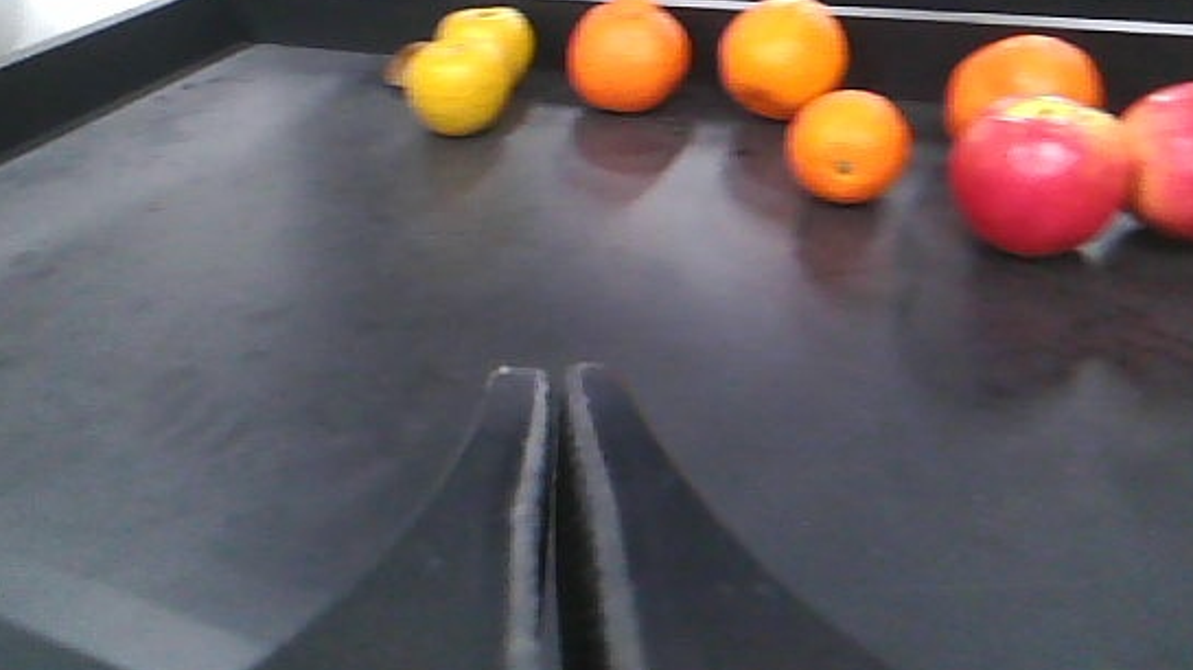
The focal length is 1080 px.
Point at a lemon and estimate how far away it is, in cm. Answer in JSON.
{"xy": [456, 79], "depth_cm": 85.5}
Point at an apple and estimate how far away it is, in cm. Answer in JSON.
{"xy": [1187, 130], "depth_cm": 61.3}
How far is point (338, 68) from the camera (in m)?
1.059
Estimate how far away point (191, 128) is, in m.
0.941
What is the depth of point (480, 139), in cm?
88.1
